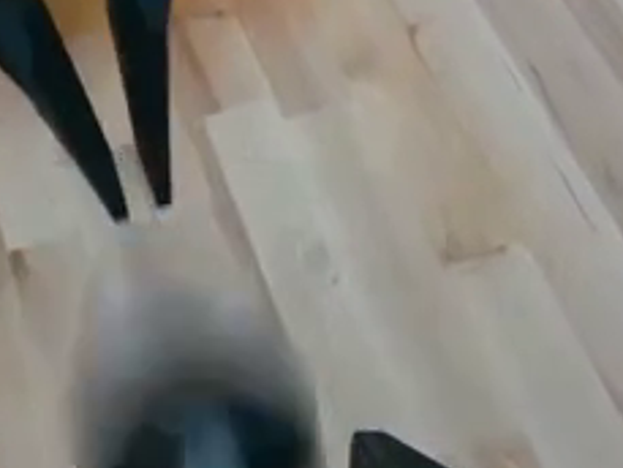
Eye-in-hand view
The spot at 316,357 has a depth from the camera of 44 cm.
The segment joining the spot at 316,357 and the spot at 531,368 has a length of 10 cm.
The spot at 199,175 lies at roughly 50 cm from the camera.
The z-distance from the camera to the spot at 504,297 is 46 cm.
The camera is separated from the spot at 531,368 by 43 cm.
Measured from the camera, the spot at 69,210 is 50 cm away.
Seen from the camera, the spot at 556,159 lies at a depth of 49 cm.
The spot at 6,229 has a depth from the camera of 49 cm.
